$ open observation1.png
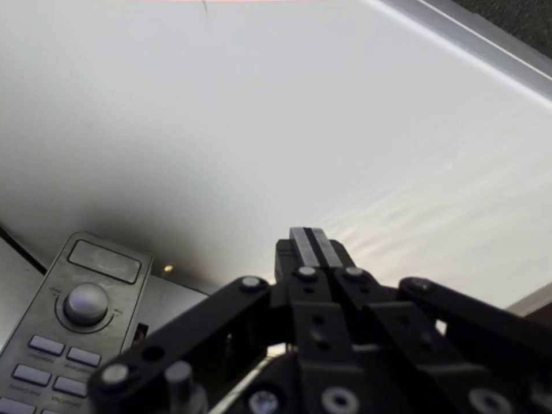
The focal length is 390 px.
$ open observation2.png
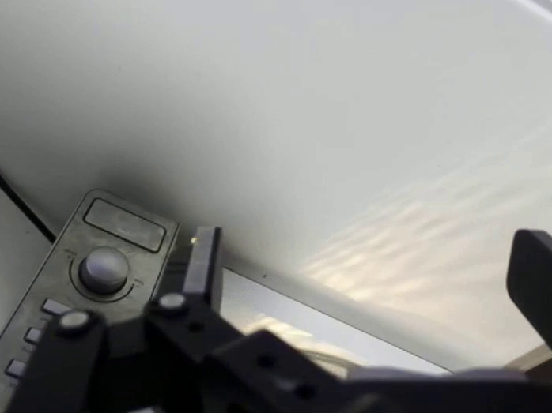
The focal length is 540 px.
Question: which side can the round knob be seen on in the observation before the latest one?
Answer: left

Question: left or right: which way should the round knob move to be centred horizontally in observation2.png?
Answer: right

